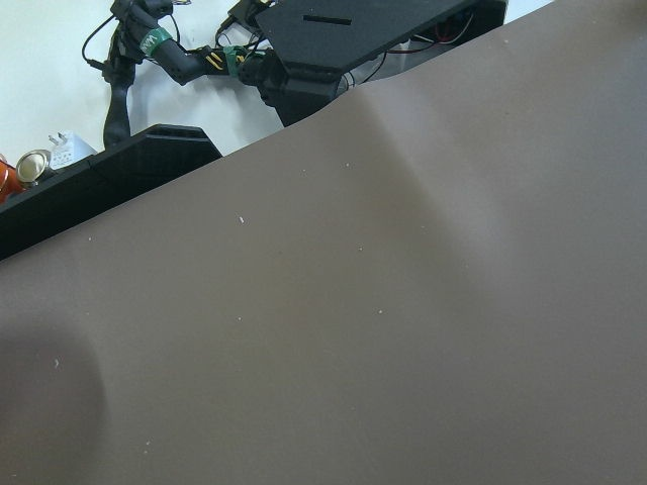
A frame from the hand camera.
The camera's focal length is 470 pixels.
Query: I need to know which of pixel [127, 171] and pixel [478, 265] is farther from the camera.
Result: Pixel [127, 171] is the more distant one.
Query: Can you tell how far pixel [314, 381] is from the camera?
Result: Roughly 387 mm from the viewpoint.
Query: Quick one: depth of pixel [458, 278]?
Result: Roughly 393 mm from the viewpoint.
